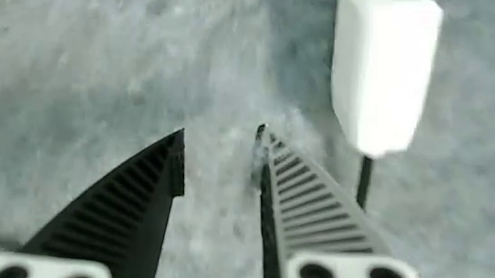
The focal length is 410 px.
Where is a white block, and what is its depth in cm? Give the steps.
Pixel: (386, 66)
Edge pixels: (332, 62), (430, 73)
Apparent span = sqrt((430 - 332)^2 + (73 - 62)^2) = 99 px
Real span: about 3.0 cm
Distance from the camera = focal length * real span / apparent span = 410 * 3.0 / 99 = 12.4 cm
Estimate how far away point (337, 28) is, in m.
0.14
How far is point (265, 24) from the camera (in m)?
0.14
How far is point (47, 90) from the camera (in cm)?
15.0
